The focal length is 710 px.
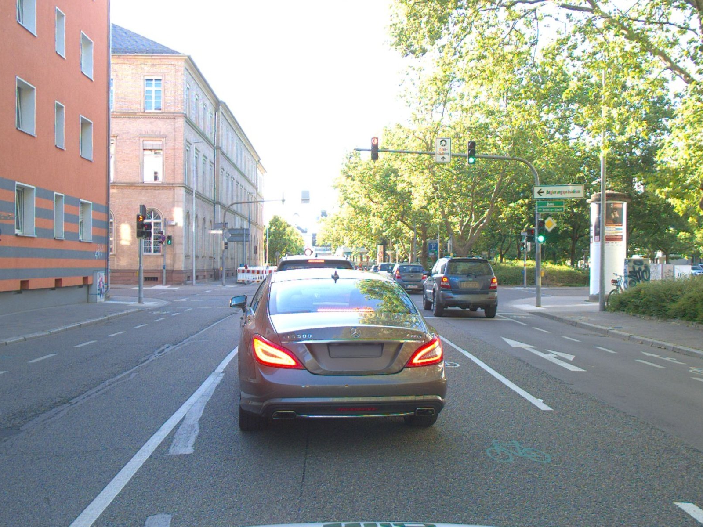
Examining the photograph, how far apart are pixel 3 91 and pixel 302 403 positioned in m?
16.2

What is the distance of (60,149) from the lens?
2215cm

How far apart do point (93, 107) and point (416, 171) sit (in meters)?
26.0

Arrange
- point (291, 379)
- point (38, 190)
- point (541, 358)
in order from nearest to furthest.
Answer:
point (291, 379) < point (541, 358) < point (38, 190)

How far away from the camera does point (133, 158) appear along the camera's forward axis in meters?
43.9

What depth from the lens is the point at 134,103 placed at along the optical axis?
4388 cm

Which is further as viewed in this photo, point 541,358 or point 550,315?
point 550,315

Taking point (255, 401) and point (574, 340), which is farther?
point (574, 340)

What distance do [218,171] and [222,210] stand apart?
3477 millimetres

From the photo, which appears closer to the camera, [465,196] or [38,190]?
[38,190]

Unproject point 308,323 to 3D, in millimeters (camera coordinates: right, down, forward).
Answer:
(-349, 457, 5707)

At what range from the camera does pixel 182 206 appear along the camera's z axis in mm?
43953

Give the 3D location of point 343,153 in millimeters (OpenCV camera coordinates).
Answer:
(-759, -10501, 71297)

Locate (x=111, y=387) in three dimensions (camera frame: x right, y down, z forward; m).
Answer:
(-3.06, 1.50, 9.00)

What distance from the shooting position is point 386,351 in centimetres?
573

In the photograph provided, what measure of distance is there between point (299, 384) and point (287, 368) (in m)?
0.16

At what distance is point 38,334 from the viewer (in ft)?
49.4

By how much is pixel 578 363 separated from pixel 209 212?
44.9 meters

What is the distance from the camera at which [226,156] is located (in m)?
60.2

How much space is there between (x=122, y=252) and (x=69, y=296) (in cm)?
2098

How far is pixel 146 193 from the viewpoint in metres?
43.9

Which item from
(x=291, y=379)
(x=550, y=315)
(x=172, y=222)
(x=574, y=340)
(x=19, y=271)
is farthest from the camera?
(x=172, y=222)

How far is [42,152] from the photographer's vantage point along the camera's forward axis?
68.3ft
